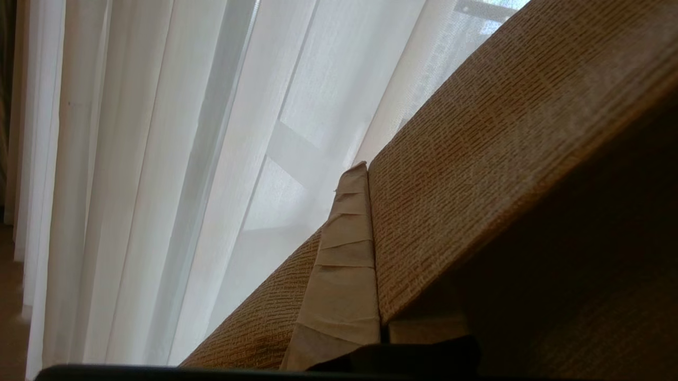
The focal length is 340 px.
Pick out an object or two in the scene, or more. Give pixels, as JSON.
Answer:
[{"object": "thick beige panel", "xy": [476, 148]}]

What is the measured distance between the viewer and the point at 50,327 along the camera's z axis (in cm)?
81.2
